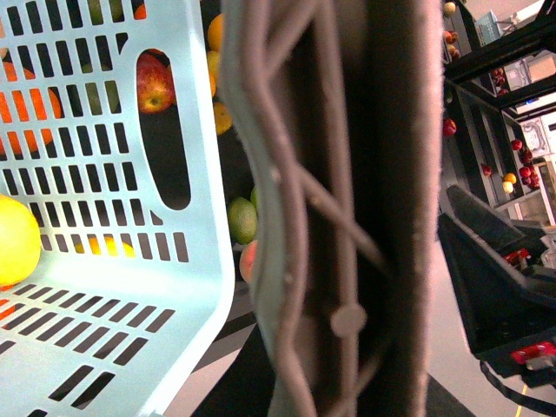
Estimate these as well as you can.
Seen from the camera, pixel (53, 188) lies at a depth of 0.255 meters.
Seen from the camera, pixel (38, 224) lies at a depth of 0.264 meters.
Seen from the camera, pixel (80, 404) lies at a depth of 0.180 meters.
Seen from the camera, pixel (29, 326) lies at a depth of 0.225 meters.
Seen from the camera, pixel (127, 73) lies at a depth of 0.211 meters.
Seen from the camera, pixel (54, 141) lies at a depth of 0.245 meters.
